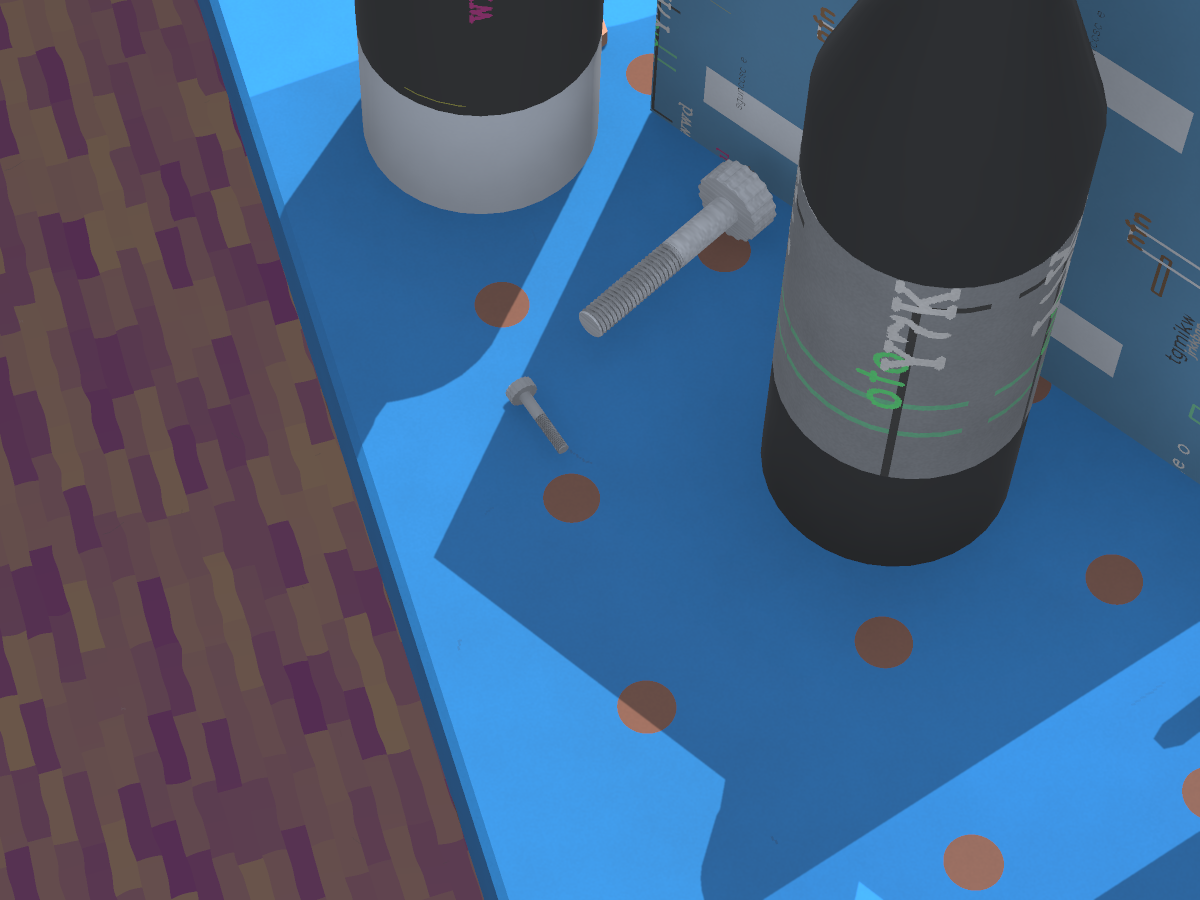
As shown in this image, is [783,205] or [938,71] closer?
[938,71]

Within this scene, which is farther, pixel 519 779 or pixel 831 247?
pixel 519 779

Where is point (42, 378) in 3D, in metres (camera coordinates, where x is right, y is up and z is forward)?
(-0.295, 0.038, 1.653)

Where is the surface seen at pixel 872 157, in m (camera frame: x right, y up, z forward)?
(0.053, 0.057, 0.610)

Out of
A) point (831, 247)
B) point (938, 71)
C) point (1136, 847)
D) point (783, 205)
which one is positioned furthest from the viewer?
point (783, 205)

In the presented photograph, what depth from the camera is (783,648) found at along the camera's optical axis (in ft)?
2.352

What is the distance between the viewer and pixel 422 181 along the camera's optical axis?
772 mm

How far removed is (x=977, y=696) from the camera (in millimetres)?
712

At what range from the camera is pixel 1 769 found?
1.534m

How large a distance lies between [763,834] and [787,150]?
0.572 feet

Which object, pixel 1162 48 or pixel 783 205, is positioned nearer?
pixel 1162 48

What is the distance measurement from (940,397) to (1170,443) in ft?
0.314

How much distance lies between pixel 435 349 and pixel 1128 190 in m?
0.175

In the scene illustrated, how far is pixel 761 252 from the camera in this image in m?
0.775

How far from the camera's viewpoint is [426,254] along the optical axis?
77.2 cm

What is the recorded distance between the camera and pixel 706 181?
768 mm

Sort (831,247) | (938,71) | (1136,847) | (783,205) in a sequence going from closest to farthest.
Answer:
(938,71)
(831,247)
(1136,847)
(783,205)

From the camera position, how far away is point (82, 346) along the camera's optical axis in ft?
5.460

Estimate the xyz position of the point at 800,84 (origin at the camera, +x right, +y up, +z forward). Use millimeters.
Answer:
(48, 87, 741)

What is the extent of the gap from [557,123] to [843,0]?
0.087 metres

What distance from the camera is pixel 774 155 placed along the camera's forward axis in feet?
2.526

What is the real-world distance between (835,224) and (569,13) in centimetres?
12.2

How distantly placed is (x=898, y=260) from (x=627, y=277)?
0.457 feet
